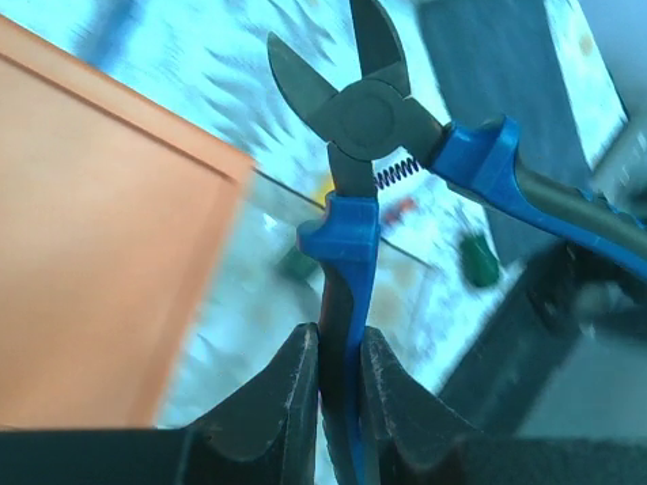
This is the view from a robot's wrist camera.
(1) So how far away from us is the point at (x=71, y=127) in this picture?
A) 0.227 m
B) 0.551 m
C) 0.859 m
D) 0.353 m
Solution: A)
(2) Estimate depth: the point at (x=575, y=132).
A) 0.642 m
B) 1.365 m
Solution: A)
(3) Estimate how far from the lens the point at (x=345, y=394) is.
A) 0.369 m
B) 0.081 m
C) 0.222 m
D) 0.134 m
Solution: D)
